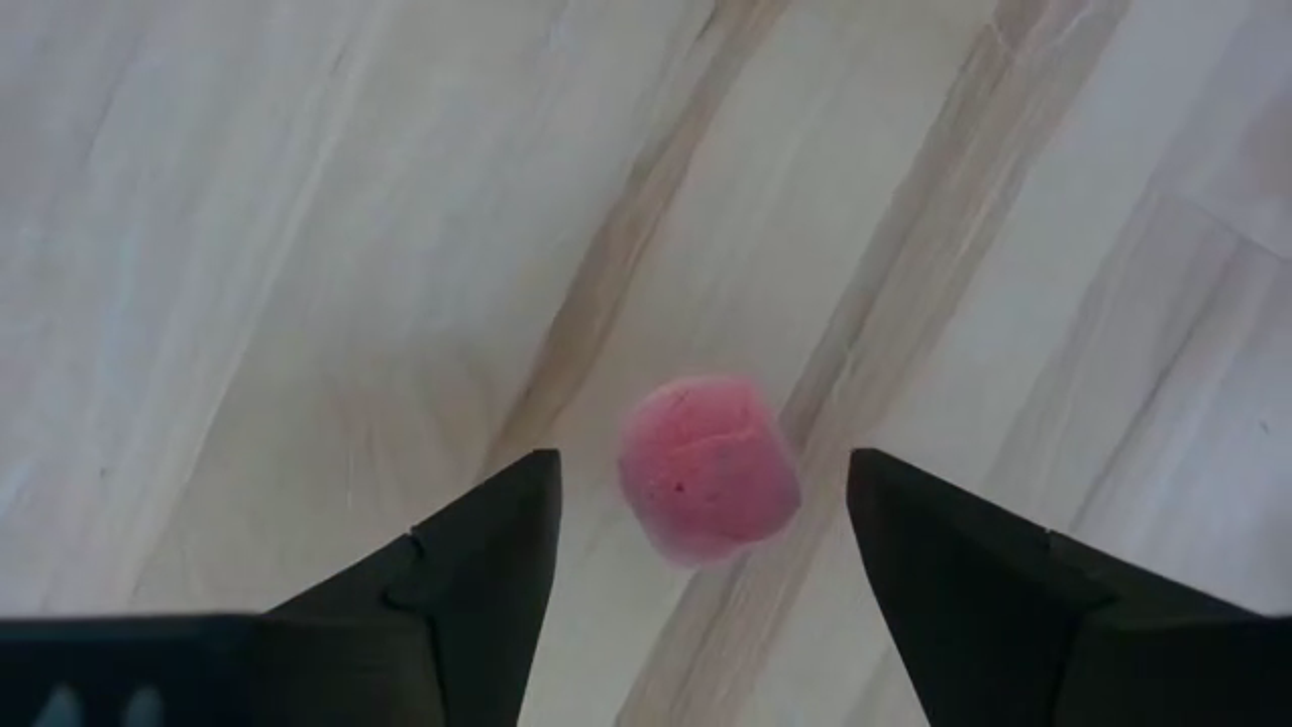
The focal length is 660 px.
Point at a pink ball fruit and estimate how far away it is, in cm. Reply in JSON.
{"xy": [707, 465], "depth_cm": 11.2}
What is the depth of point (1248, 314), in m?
0.138
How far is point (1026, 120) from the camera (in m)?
0.127
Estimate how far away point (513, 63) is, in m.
0.114
